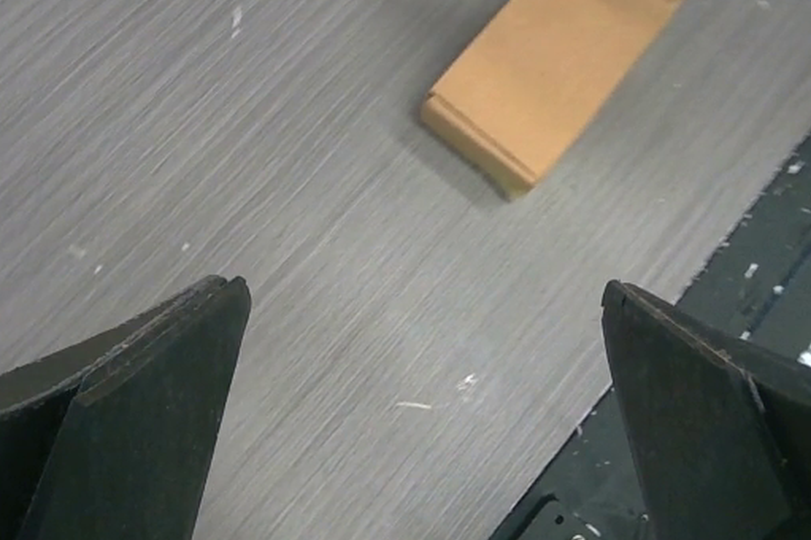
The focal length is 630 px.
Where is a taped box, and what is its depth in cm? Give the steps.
Pixel: (513, 104)
Endpoints: (502, 11), (605, 100)
Size in the image = sqrt((605 - 502)**2 + (100 - 11)**2) = 136 px
Physical size ~ 9.2 cm
Distance = focal length * physical size / size in the image = 630 * 9.2 / 136 = 42.6 cm
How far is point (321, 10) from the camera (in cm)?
44.6
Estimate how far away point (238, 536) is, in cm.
39.8
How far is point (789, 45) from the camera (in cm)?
51.2
